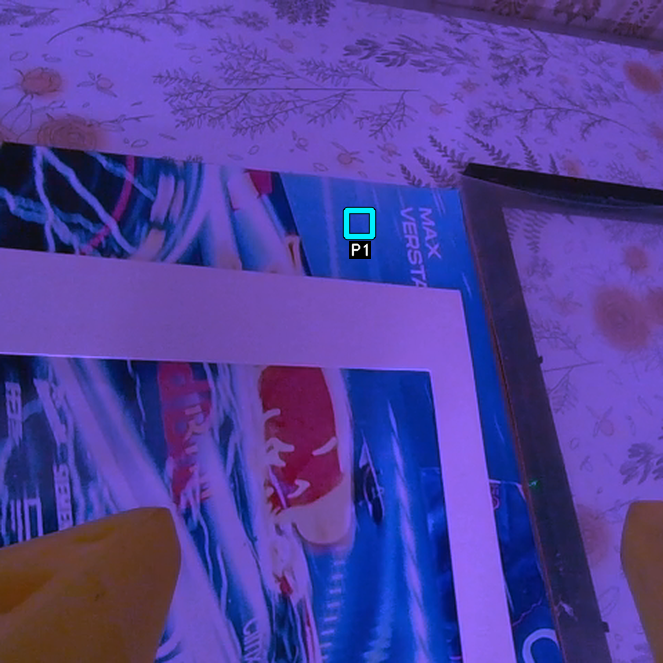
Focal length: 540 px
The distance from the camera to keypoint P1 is 0.306 m.
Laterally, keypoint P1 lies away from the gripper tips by 0.020 m left.
